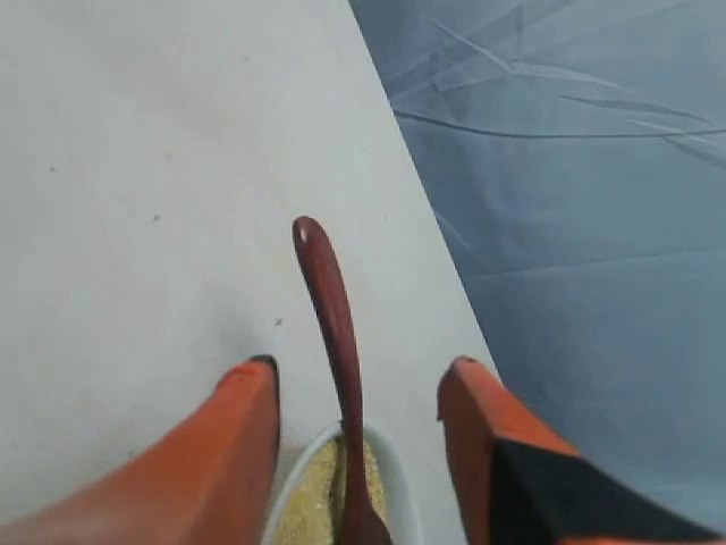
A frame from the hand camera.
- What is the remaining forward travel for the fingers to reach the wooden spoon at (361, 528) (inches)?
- 2.6 inches from the fingertips.
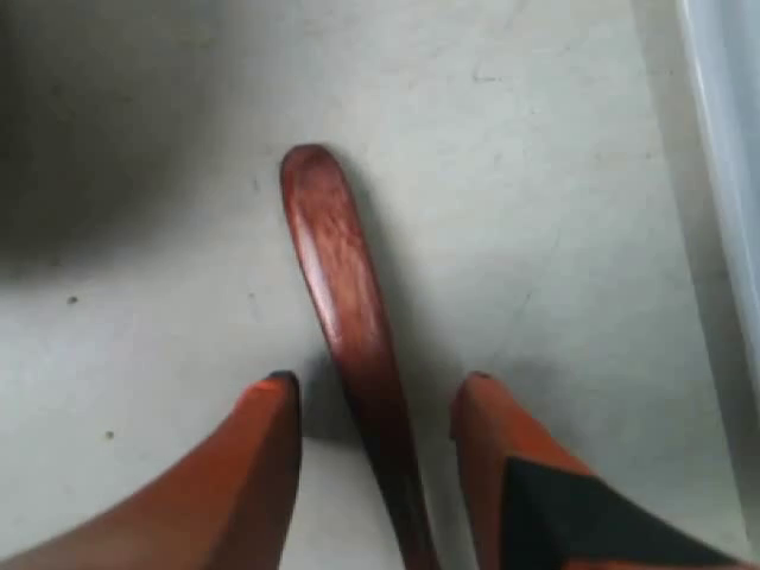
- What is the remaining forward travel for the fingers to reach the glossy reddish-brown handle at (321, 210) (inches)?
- 0.4 inches from the fingertips.
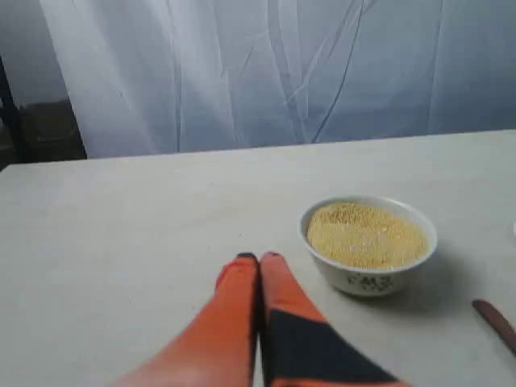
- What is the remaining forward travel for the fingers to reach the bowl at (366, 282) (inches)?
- 7.1 inches from the fingertips.
